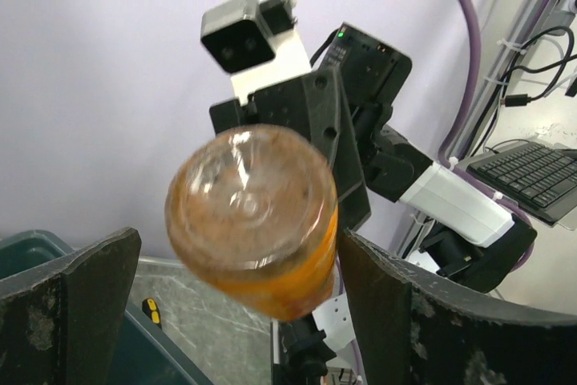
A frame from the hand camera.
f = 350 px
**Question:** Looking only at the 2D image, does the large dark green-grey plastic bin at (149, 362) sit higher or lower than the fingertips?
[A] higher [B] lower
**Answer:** B

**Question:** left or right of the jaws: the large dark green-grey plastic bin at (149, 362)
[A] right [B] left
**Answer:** B

